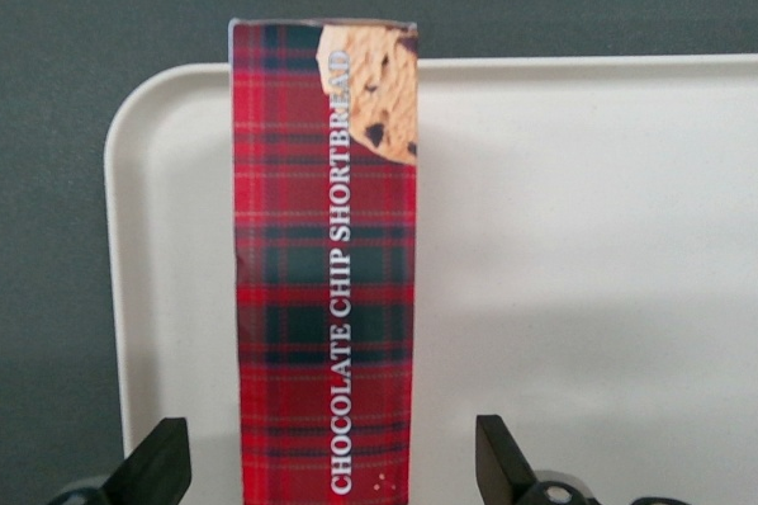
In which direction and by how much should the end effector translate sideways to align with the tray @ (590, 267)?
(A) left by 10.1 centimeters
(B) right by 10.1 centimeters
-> B
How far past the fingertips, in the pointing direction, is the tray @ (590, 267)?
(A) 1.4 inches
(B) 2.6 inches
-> A
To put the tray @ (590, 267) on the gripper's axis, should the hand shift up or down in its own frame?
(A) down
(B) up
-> B
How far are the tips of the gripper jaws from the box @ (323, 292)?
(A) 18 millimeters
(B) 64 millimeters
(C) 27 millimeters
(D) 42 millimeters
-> B
